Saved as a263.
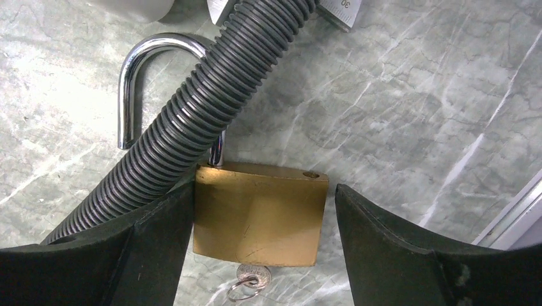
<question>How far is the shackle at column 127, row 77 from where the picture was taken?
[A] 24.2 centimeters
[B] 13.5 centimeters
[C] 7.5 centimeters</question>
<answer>B</answer>
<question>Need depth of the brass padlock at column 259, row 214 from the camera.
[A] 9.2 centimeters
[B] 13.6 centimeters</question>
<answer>B</answer>
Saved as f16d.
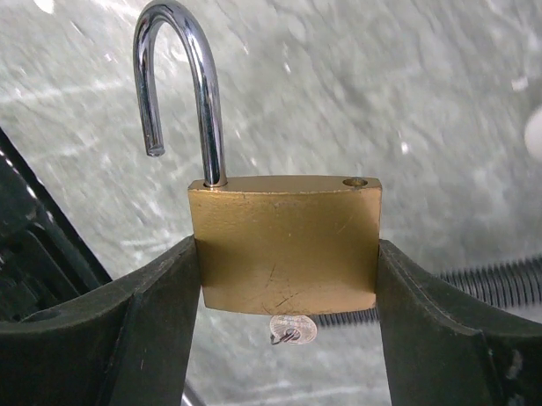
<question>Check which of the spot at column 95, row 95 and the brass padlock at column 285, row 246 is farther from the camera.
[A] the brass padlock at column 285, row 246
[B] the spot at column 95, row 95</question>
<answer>B</answer>
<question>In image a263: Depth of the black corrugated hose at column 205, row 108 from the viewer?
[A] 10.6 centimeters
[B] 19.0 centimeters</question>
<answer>A</answer>
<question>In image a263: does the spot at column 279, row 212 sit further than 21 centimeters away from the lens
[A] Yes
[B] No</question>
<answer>B</answer>
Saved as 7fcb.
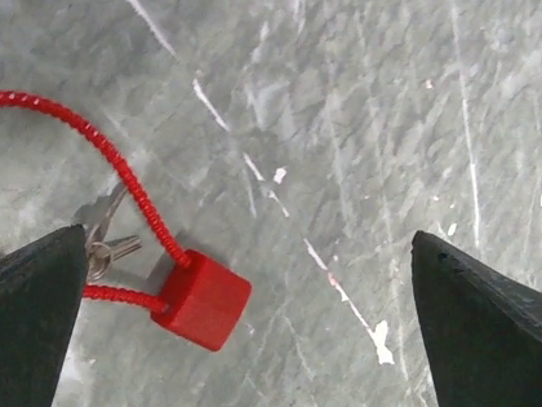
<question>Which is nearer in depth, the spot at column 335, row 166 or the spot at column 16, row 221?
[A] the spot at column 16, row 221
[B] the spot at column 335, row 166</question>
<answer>A</answer>
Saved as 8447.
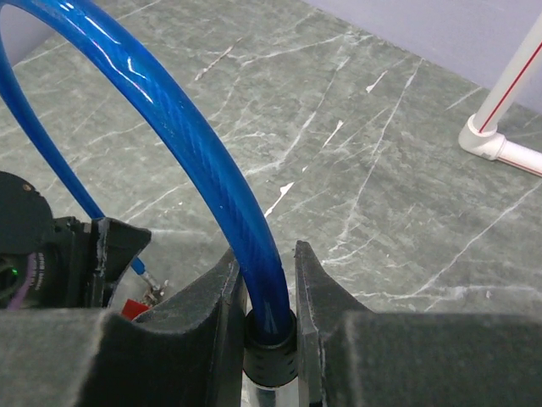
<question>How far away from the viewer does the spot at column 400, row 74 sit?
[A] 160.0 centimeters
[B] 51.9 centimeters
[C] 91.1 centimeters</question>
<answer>B</answer>
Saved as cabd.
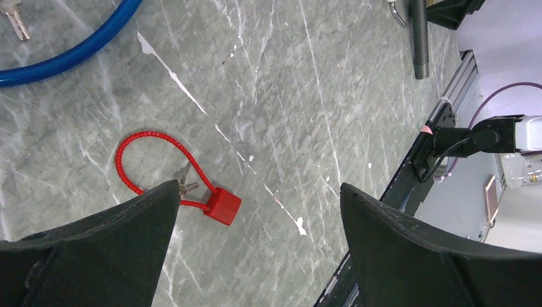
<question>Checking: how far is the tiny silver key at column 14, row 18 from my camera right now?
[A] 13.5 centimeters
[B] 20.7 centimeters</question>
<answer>B</answer>
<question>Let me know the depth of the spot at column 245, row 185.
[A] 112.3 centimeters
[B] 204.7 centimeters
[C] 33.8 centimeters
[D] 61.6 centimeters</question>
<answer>C</answer>
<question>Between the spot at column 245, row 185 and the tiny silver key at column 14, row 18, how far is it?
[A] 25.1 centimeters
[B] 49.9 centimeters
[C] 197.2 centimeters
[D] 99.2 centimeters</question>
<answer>A</answer>
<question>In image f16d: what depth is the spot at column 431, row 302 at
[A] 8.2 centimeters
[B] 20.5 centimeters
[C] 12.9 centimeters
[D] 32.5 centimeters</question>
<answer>A</answer>
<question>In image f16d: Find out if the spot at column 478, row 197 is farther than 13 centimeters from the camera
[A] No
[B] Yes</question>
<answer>B</answer>
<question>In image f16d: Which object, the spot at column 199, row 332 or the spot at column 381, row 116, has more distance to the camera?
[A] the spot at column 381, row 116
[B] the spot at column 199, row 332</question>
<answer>B</answer>
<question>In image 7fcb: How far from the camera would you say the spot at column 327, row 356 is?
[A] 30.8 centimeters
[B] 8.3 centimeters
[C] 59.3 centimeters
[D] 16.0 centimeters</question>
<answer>A</answer>
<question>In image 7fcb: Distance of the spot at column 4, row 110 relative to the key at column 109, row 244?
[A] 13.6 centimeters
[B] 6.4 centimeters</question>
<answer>B</answer>
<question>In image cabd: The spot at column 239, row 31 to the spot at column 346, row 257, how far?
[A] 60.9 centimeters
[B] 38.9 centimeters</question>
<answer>B</answer>
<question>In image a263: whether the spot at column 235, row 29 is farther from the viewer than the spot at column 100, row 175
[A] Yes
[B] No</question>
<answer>B</answer>
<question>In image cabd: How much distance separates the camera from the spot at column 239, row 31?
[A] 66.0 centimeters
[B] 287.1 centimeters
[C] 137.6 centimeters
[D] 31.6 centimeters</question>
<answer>D</answer>
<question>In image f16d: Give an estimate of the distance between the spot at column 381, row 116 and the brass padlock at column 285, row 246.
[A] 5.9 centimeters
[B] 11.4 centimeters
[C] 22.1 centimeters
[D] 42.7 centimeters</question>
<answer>B</answer>
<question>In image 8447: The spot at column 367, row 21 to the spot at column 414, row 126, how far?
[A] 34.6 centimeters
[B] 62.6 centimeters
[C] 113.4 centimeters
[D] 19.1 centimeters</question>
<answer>D</answer>
